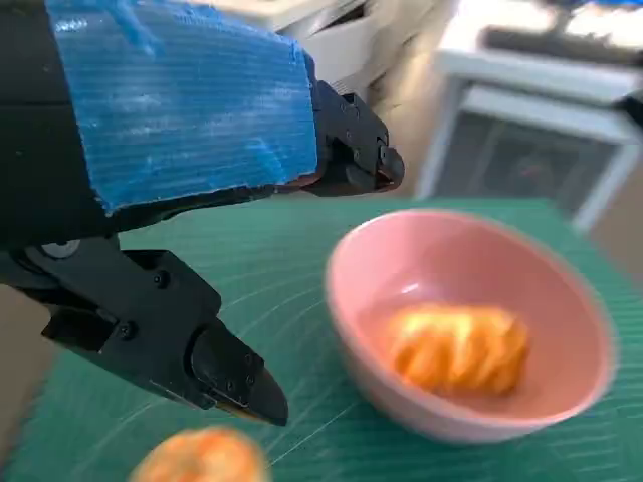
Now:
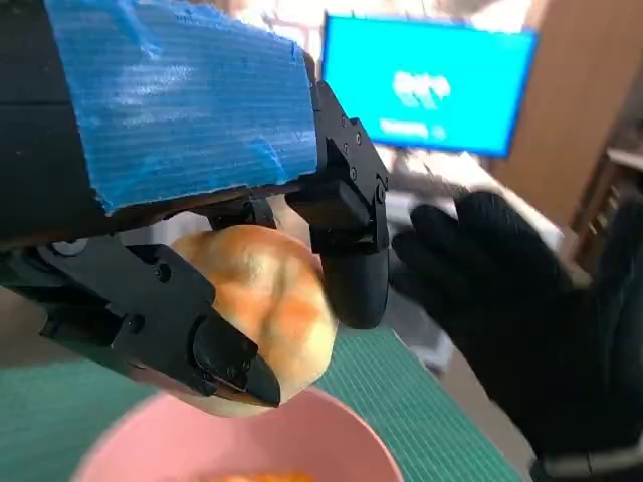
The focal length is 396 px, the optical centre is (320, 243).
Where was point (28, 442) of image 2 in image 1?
[258, 247]
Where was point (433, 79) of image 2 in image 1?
out of view
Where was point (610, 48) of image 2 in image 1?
out of view
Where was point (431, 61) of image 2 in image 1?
out of view
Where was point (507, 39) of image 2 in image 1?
out of view
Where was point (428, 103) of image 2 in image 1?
out of view
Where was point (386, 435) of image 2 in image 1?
hidden
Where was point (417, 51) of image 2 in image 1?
out of view
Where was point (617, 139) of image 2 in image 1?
out of view
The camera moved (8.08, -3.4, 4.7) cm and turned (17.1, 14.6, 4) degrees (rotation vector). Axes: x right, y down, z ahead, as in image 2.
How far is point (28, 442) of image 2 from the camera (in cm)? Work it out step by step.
Match in image 1: (258, 247)
Lens distortion: small
Without the rotation = (258, 247) rotated by (-17.1, -14.6, -4) degrees = (146, 384)
Shift in x = 146 - 28 = 118 px
Pixels from centre = 146 - 320 = -174 px
Depth = (focal length * move right - pixels from centre * move ahead) / shift = (396 * 8.08 - (-174) * 4.7) / 118 = (3199.68 - (-817.8)) / 118 = 4017.48 / 118 = 34.0 cm
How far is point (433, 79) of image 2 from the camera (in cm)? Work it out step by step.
Match in image 1: out of view, so can't triangulate
Depth by eye ≈ 107.8 cm
